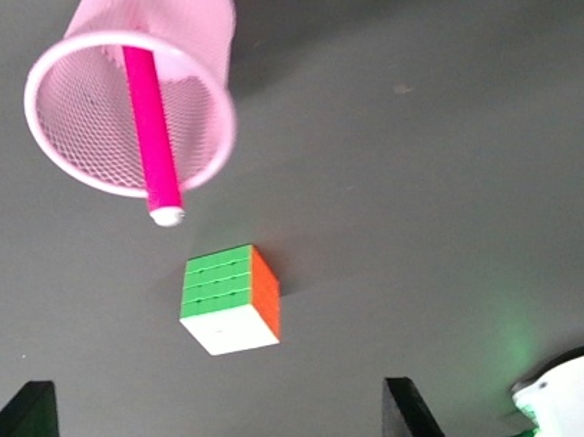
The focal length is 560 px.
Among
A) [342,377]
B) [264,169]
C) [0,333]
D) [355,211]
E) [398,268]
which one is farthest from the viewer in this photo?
[342,377]

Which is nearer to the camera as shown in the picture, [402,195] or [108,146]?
[108,146]

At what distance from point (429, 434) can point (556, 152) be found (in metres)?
0.319

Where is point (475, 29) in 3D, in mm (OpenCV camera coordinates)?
(103, -107, 317)

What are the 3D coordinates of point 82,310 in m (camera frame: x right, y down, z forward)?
(-0.200, 0.087, 0.519)

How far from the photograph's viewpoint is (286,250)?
18.07 inches

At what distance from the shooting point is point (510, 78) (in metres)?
0.342

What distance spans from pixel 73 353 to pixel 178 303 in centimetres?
15.7

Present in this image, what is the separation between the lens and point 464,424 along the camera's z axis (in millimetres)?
733

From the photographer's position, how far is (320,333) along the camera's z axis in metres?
0.557

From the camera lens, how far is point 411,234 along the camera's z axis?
1.470 ft

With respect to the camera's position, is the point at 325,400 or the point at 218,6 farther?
the point at 325,400

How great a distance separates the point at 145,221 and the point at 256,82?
0.155 meters

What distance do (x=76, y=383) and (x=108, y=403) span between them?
60 millimetres

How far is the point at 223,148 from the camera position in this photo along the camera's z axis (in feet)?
0.813

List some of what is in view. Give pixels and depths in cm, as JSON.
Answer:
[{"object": "marker", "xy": [149, 135], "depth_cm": 25.5}]

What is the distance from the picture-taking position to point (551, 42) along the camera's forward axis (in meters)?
0.325

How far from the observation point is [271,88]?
0.341m
